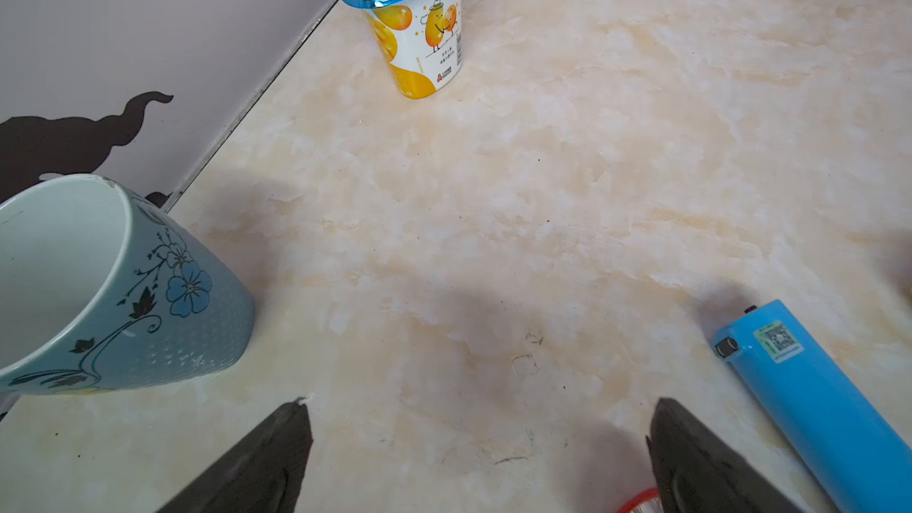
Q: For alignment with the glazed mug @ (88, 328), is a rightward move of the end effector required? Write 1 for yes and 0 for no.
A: 0
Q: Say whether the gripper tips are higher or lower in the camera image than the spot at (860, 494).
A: higher
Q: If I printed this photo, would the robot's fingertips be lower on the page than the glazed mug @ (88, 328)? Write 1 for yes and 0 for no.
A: 1
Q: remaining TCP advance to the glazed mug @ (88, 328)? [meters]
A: 0.04
